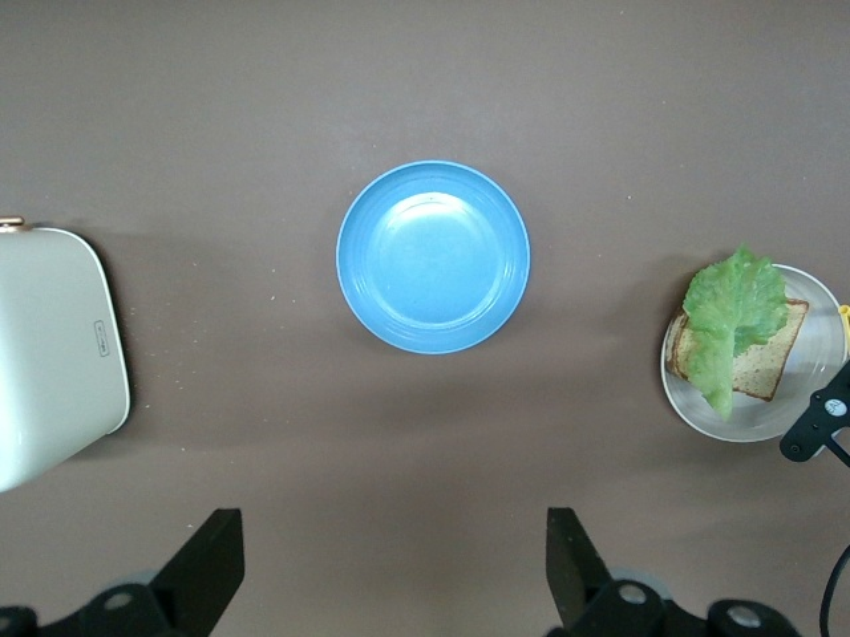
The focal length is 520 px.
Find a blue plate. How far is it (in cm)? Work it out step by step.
Pixel: (434, 256)
Opposite edges: (364, 188), (502, 325)
Apparent size = sqrt((502 - 364)^2 + (325 - 188)^2) = 194 px
Actual size ≈ 19.9 cm
Distance = focal length * actual size / apparent size = 520 * 19.9 / 194 = 53.3 cm
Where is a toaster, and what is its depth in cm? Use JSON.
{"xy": [53, 351], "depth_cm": 46.3}
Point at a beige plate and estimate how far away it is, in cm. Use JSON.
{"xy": [817, 351], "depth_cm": 55.0}
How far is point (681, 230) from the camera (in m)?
0.541
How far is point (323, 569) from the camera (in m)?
0.630
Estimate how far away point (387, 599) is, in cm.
63.7
